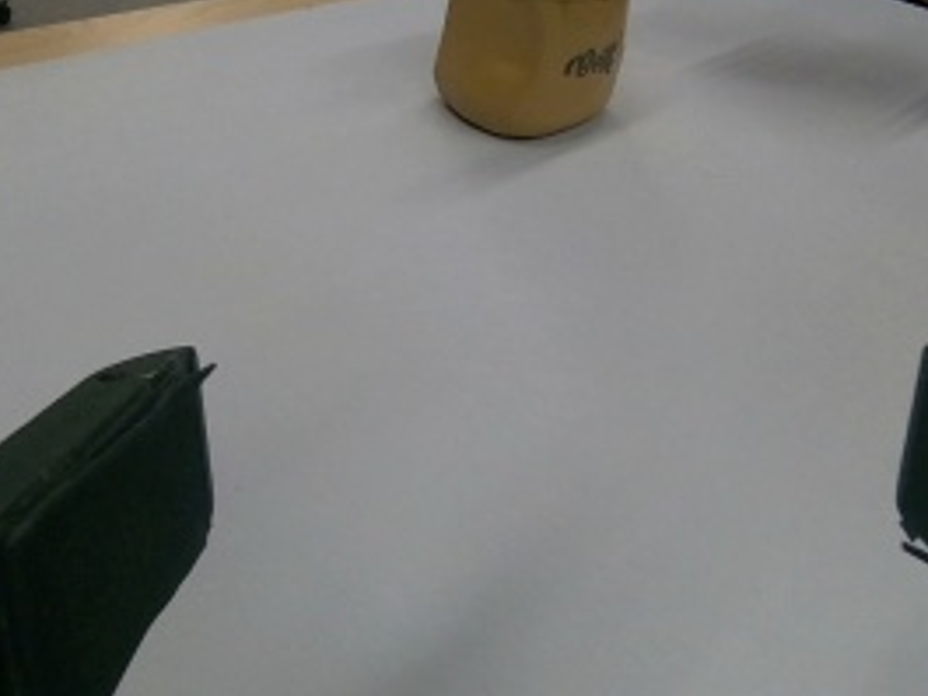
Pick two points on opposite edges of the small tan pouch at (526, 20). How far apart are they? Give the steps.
Actual size ≈ 7.6 cm
Opposite edges: (450, 5), (625, 40)
Size in the image = sqrt((625 - 450)^2 + (40 - 5)^2) = 178 px
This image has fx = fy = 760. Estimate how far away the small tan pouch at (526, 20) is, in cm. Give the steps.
Depth = focal length * actual size / size in the image = 760 * 7.6 / 178 = 32.4 cm
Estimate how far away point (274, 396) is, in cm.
20.6
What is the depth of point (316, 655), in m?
0.154
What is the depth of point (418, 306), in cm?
24.1
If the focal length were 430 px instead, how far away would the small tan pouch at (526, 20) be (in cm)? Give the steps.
Depth = focal length * actual size / size in the image = 430 * 7.6 / 178 = 18.4 cm
